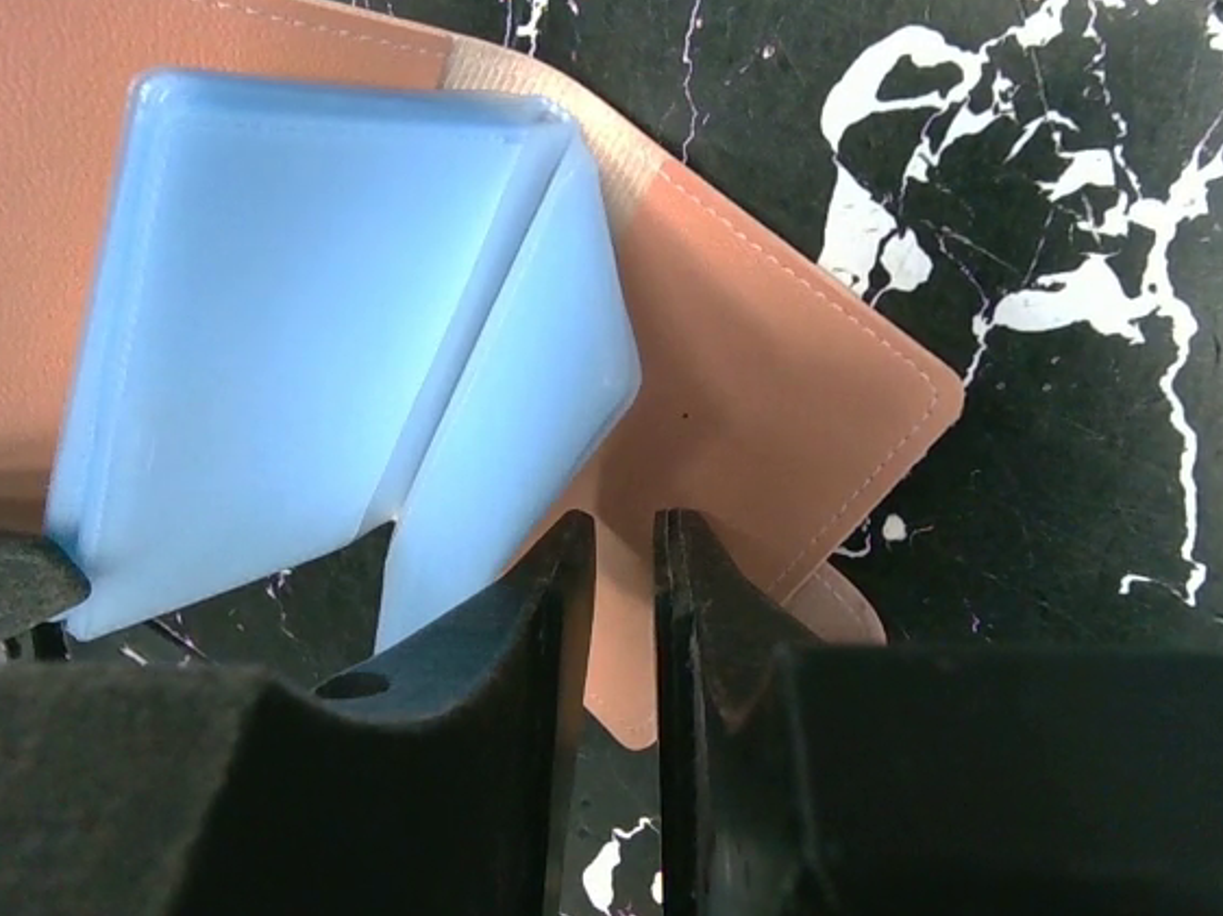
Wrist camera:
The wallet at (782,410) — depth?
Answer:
Depth: 13 centimetres.
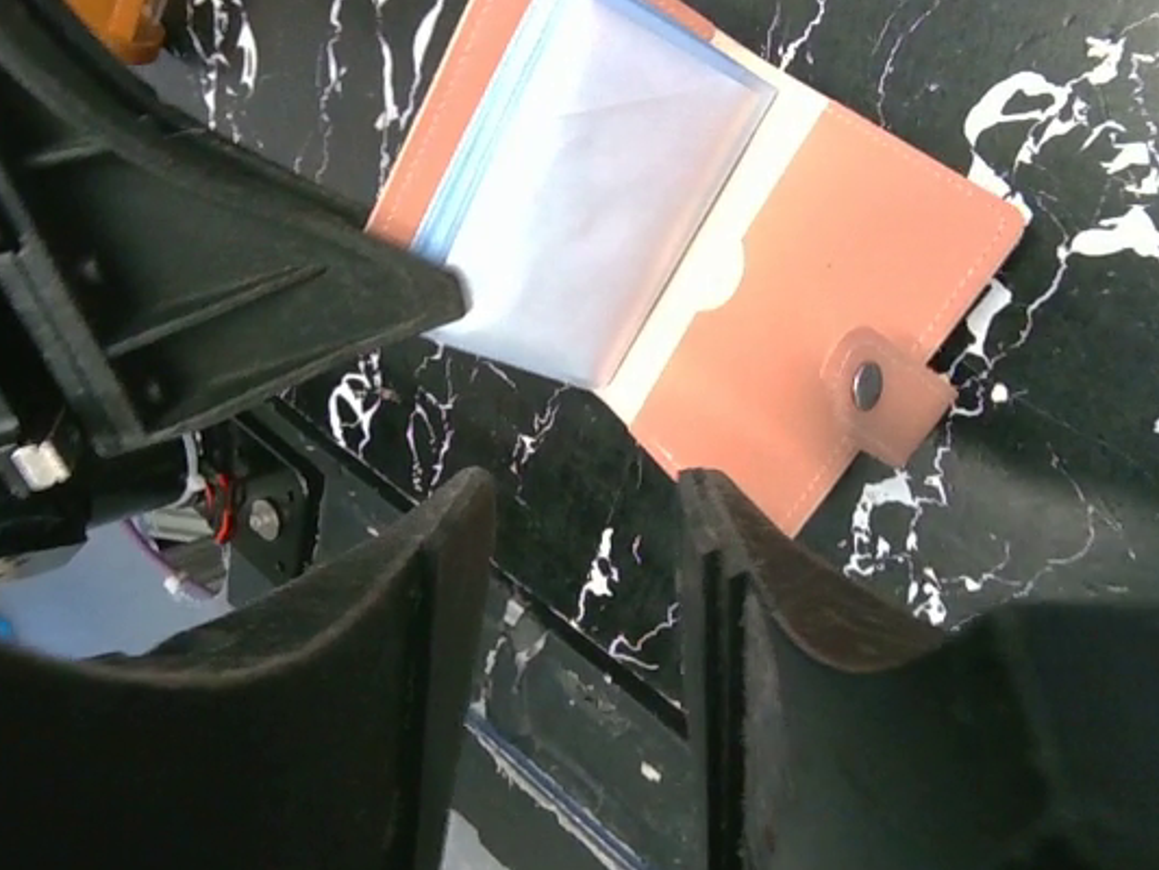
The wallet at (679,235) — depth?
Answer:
Depth: 23 centimetres.
